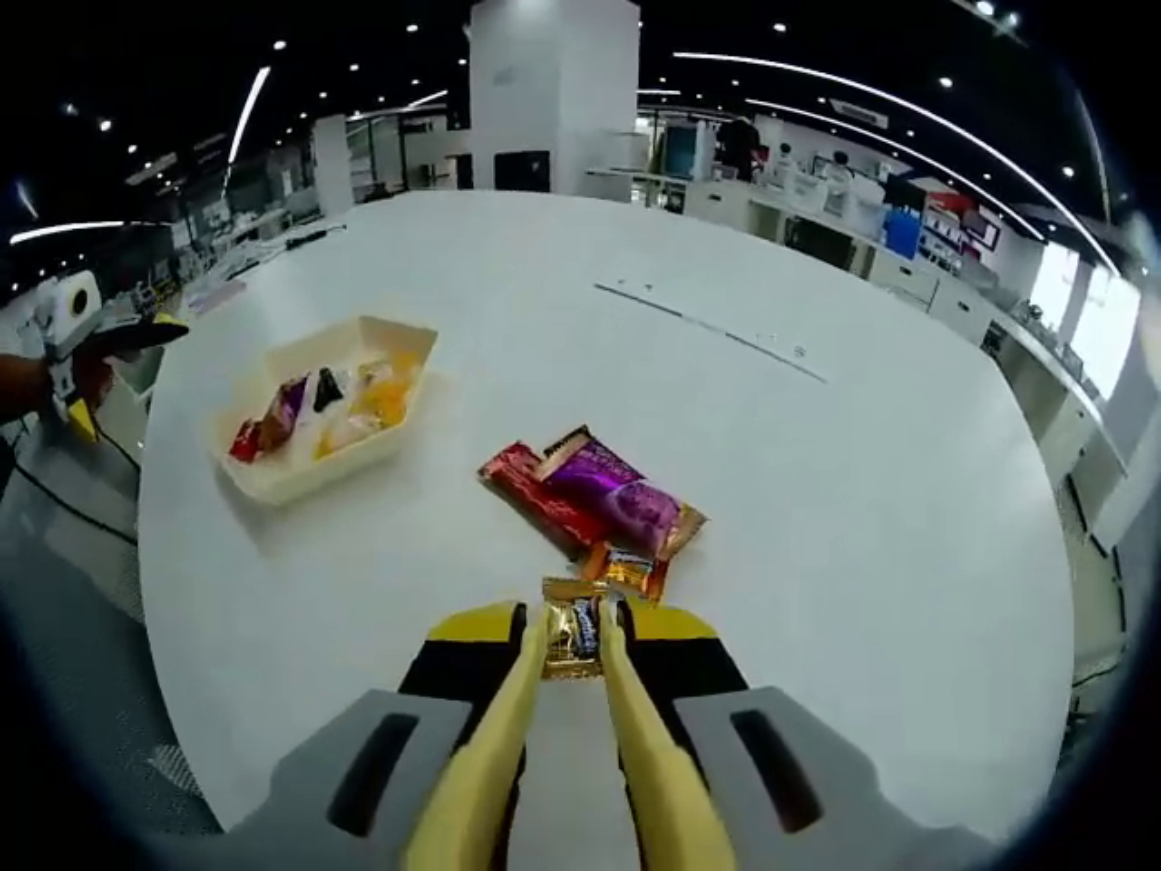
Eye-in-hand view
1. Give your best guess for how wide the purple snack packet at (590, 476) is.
approx. 0.029m
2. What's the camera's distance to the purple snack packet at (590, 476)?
approx. 0.195m
